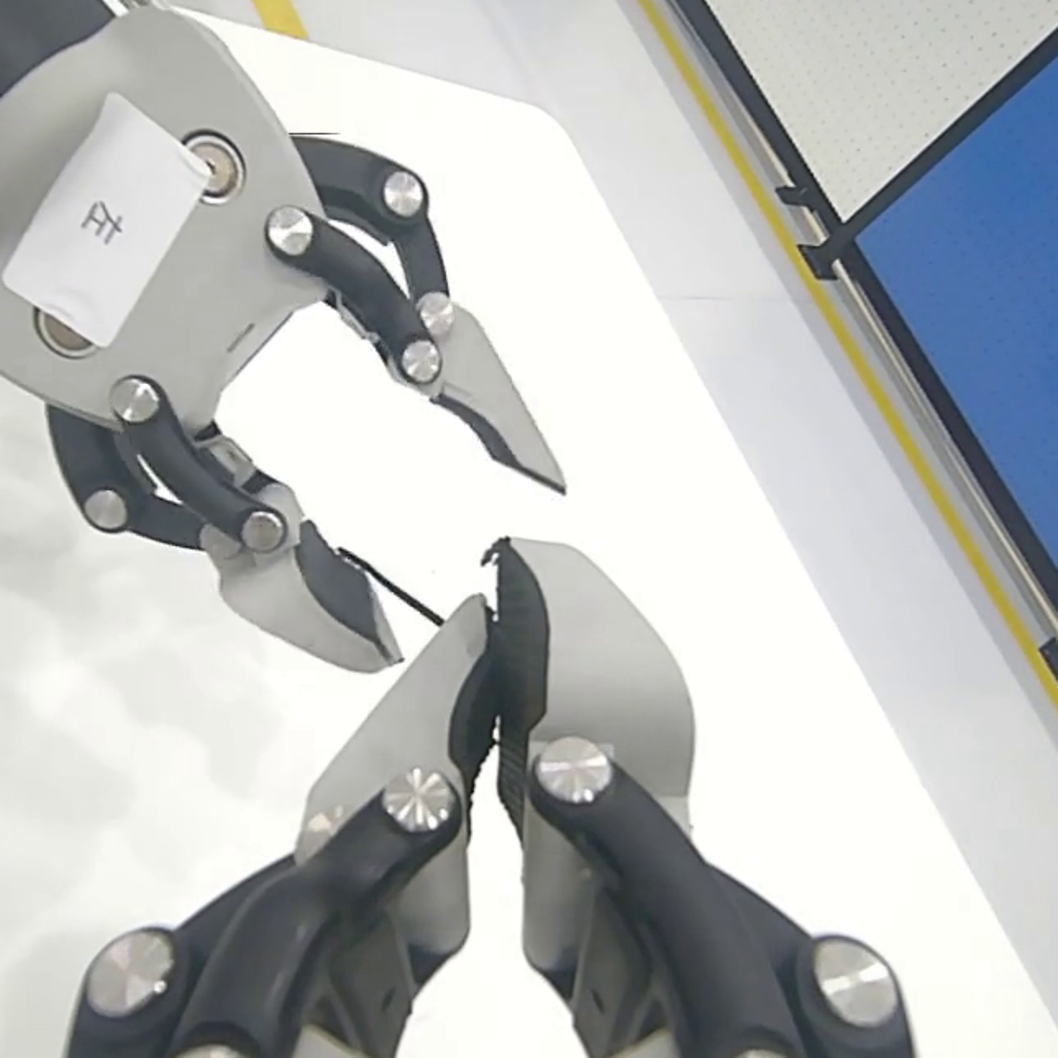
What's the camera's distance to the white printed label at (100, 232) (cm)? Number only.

13.3

